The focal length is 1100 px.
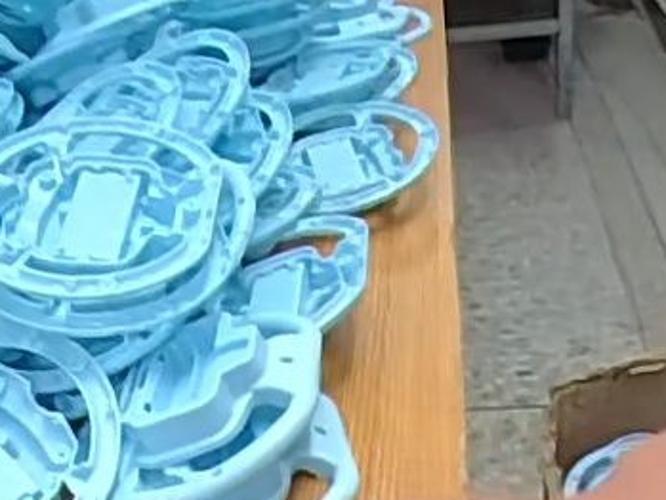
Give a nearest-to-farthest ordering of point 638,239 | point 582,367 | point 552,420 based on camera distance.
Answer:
point 552,420 < point 582,367 < point 638,239

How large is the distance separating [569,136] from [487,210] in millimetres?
307

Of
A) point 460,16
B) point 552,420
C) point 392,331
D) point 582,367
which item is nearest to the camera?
point 392,331

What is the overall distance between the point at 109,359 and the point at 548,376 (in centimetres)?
138.5

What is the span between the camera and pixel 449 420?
422mm

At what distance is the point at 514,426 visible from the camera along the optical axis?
1618 mm

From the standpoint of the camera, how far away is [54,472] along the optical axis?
376 millimetres

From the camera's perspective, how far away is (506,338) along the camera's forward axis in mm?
1795

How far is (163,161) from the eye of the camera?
0.447 metres

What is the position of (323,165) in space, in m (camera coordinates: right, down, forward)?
(-0.005, -0.046, 0.600)

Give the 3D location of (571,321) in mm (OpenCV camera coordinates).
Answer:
(391, 118, 1823)

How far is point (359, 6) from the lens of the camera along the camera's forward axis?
75.7 centimetres

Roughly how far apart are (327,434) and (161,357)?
0.069 metres

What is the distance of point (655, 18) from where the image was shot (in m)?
2.665

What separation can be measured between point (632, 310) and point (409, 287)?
4.261 ft

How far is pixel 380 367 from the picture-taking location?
46.0cm

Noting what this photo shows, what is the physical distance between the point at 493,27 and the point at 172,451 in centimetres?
192.2

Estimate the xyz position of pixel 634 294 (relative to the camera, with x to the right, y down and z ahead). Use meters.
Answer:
(0.481, 0.072, 1.779)

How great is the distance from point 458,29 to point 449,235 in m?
1.678

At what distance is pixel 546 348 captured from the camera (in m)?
1.769

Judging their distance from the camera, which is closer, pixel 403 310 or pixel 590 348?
pixel 403 310

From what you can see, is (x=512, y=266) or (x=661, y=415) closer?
(x=661, y=415)

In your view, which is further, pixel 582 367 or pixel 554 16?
pixel 554 16
